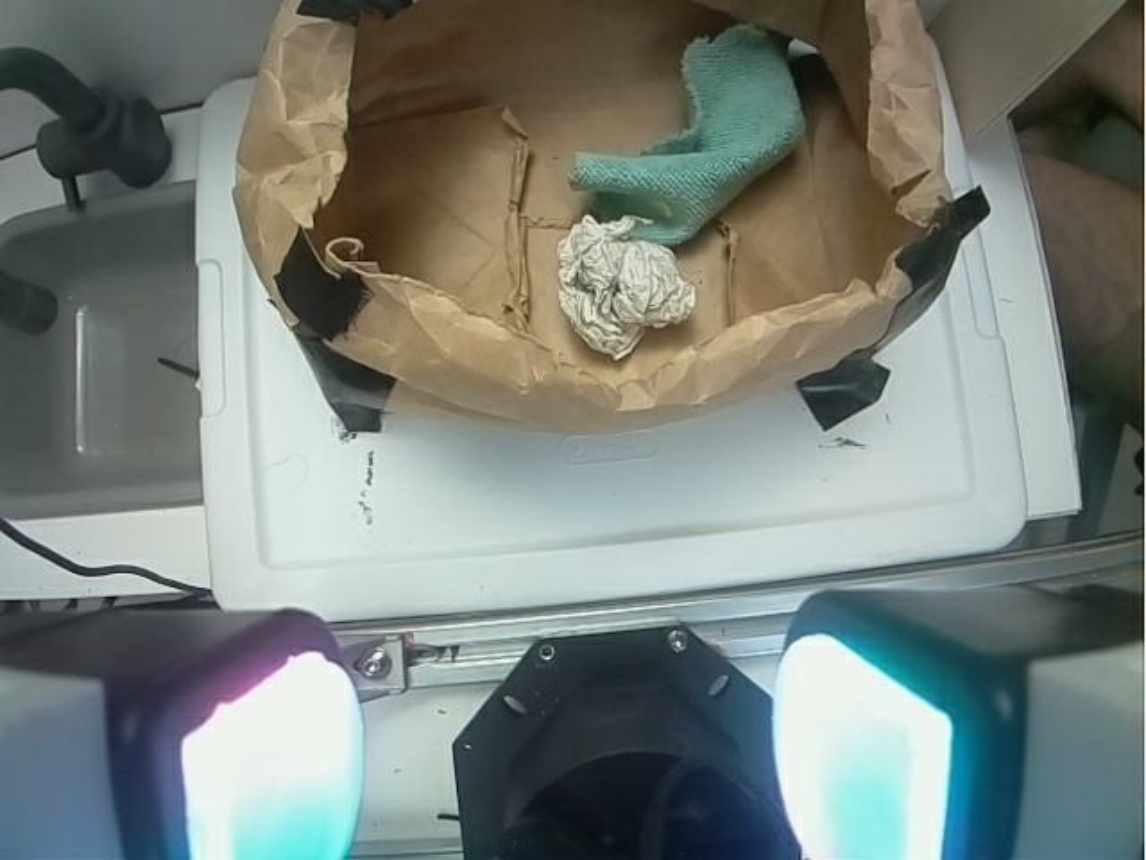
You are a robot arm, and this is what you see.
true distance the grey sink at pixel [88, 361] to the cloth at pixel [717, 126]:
40 cm
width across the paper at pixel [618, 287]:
6 cm
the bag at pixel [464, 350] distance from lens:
17 cm
